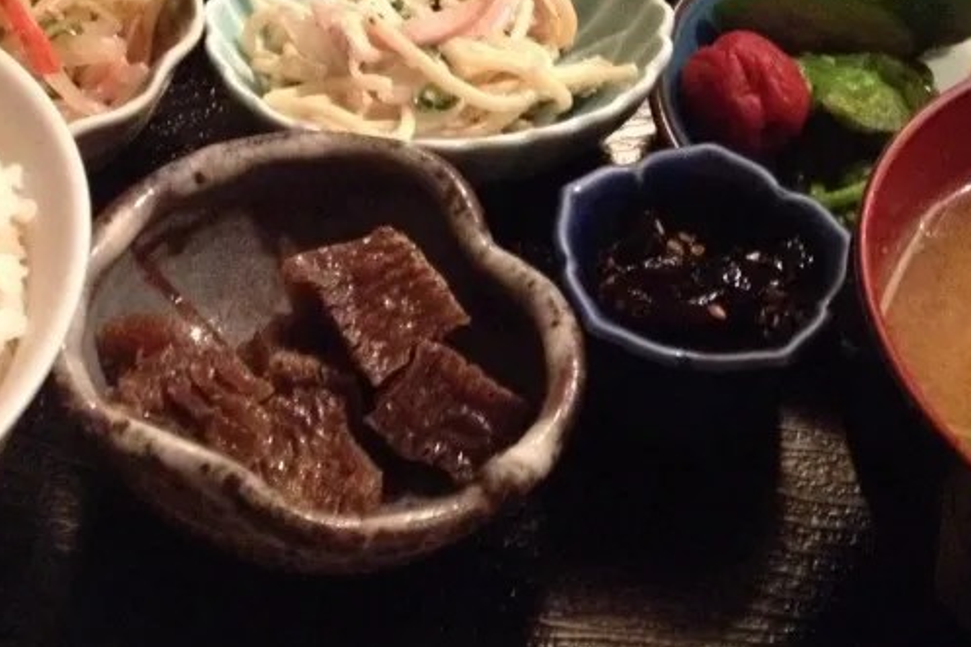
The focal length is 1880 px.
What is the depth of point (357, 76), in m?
0.35
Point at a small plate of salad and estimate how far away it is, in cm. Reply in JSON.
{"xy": [860, 41], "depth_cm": 35.7}
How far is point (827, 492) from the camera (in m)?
0.30
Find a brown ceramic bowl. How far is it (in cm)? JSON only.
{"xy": [240, 289], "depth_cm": 32.2}
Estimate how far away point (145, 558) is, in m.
0.29
